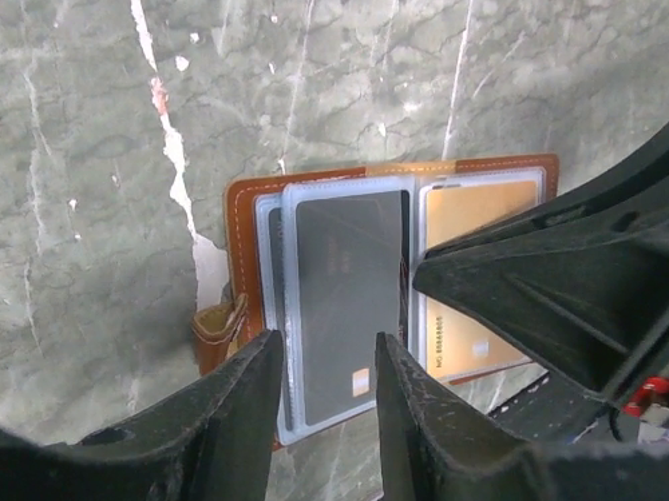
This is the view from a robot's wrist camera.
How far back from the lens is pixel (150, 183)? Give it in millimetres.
Pixel (150, 183) sits about 161 mm away.

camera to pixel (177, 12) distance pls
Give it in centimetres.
Close to 15.8 cm.

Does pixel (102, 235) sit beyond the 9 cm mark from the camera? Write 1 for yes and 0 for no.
1

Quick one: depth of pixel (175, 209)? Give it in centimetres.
About 16.7 cm.

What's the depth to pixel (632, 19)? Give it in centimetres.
Around 30.3 cm.

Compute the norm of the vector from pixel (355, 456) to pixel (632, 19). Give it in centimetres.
Straight line: 28.8 cm.

